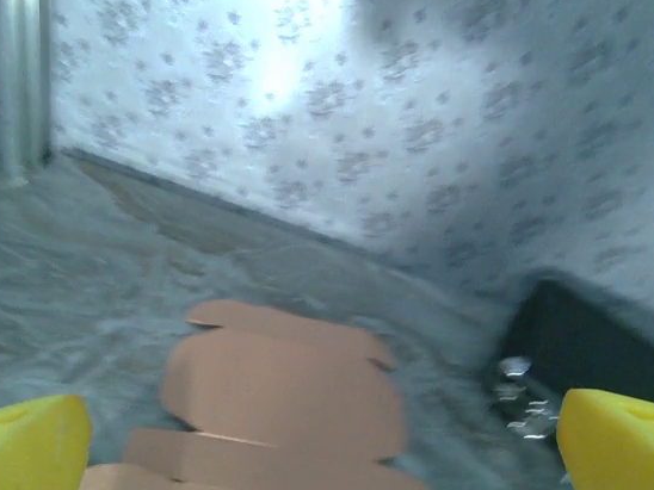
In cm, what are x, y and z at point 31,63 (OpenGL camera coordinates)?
(-31.7, 19.4, -48.8)

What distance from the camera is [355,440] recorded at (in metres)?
0.39

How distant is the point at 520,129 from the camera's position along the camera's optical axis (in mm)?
514

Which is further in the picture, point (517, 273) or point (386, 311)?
point (517, 273)

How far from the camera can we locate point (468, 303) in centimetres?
59.1

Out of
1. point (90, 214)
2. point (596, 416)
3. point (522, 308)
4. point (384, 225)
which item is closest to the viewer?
point (596, 416)

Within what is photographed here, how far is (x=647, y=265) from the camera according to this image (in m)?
0.60

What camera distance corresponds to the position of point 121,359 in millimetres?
371

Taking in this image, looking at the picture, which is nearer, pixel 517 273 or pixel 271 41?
pixel 271 41

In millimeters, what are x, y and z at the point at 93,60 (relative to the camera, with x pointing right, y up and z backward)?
(-256, 203, -503)

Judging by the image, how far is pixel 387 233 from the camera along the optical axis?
23.82 inches

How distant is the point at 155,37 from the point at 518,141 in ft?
1.34

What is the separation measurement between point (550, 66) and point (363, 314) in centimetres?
31.9

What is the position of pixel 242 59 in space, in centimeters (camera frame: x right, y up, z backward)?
(-8.9, 19.7, -49.1)

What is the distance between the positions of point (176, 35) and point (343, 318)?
0.34 m

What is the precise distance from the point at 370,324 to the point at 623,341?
28.3cm

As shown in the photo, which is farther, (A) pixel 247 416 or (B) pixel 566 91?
(B) pixel 566 91

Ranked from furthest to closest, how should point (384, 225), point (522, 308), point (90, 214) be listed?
point (384, 225)
point (522, 308)
point (90, 214)

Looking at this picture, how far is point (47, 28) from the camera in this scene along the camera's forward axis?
48.0cm

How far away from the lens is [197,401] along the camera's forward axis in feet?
1.20

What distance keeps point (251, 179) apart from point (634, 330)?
1.591ft

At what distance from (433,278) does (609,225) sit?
220mm

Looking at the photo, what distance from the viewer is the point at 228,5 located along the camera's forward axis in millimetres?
462
